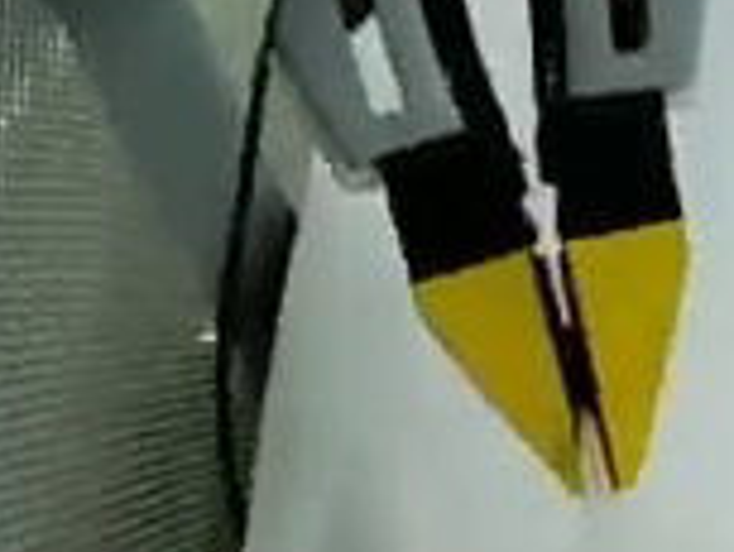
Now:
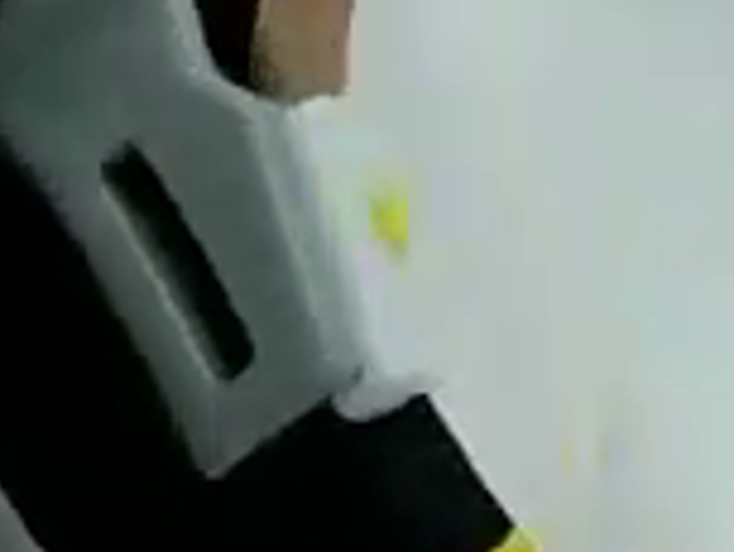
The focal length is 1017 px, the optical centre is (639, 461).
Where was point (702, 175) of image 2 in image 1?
out of view
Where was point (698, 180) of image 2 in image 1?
out of view
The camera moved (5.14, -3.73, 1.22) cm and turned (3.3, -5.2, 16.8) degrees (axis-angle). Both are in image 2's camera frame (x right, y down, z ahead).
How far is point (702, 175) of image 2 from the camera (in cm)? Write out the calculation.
Same point in image 1: out of view, so can't triangulate
Estimated depth ≈ 46.9 cm
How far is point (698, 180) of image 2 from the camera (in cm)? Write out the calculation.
Same point in image 1: out of view, so can't triangulate
Estimated depth ≈ 46.7 cm
